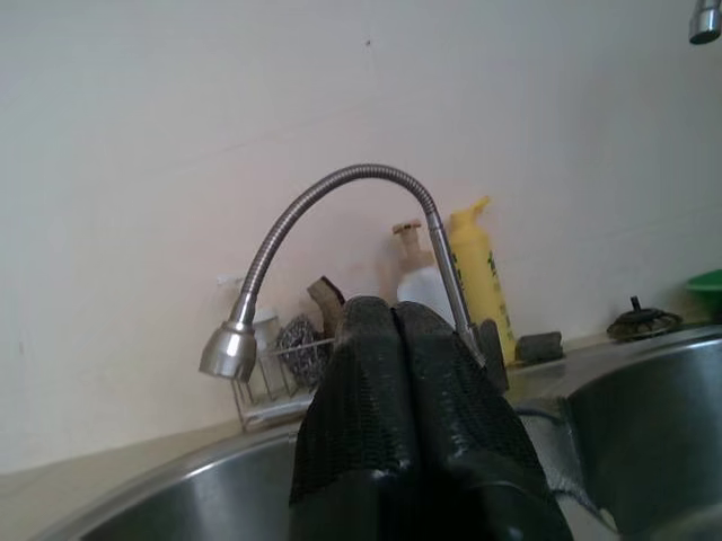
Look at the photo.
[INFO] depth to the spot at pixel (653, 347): 0.466 metres.
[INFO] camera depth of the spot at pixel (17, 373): 0.620 metres.
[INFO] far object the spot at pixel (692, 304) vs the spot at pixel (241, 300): The spot at pixel (692, 304).
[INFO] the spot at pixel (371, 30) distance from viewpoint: 0.576 metres.
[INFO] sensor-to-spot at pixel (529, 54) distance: 0.556 metres.
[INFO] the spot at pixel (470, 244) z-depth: 0.520 metres.
